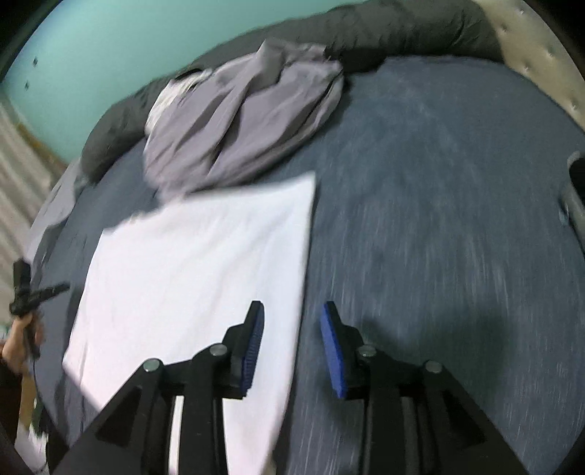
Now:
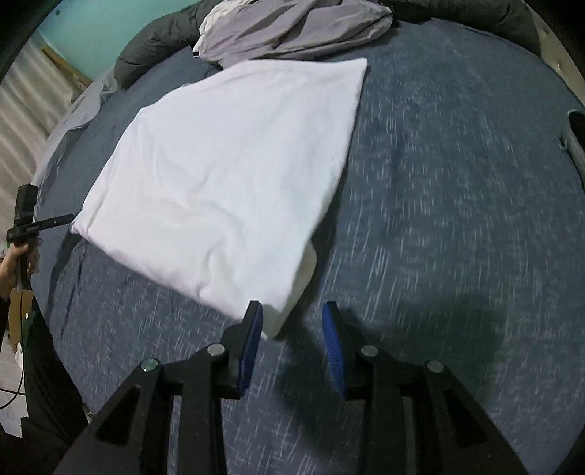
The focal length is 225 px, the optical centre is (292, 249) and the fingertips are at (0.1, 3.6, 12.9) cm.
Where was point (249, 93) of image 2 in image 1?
[184, 257]
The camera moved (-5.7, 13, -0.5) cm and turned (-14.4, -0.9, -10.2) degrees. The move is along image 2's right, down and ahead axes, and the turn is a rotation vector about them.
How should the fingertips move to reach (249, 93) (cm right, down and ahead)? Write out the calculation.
Same point in image 1: (184, 257)
Lens distortion: too large to triangulate
Depth ~ 23.4 cm
Right of the camera ~ -5.5 cm
Down from the camera ~ -20.0 cm
From the fingertips = (right, down, depth) - fingertips = (-5.5, -20.0, 23.4) - (0.1, 3.6, 12.9) = (-5.6, -23.6, 10.5) cm
Between the fingers? no
